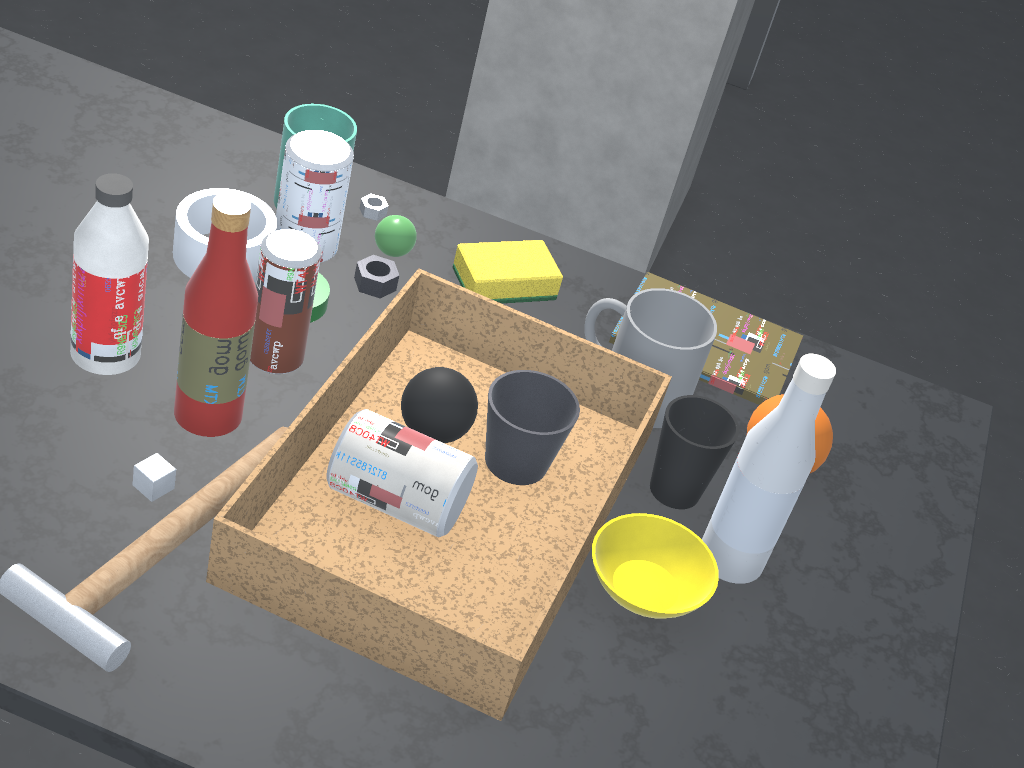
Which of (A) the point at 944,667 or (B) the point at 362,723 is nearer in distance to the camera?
(B) the point at 362,723

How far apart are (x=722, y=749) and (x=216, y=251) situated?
563mm

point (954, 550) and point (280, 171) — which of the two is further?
point (280, 171)

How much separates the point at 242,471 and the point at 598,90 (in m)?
1.411

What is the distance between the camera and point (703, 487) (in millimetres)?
1413

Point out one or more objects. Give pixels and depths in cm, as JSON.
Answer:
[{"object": "hammer", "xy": [123, 569], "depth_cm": 121.5}, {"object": "bottle", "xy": [768, 476], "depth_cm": 129.0}]

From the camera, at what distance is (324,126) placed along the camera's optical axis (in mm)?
1627

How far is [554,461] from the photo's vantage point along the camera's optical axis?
143.6 centimetres

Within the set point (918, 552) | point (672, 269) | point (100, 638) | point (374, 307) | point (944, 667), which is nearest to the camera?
point (100, 638)

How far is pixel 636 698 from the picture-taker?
4.129ft

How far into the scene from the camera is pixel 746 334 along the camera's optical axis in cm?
162.4

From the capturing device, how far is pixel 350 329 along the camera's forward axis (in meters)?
1.517

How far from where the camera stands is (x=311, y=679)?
1206 millimetres

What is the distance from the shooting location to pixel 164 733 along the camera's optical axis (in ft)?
3.752

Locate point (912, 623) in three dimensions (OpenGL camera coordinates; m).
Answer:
(0.353, -0.211, -1.384)

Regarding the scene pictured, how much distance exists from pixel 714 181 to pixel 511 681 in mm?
2065

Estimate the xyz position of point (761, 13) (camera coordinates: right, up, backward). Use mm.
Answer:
(522, 775, -3288)

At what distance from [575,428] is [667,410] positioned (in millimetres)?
118
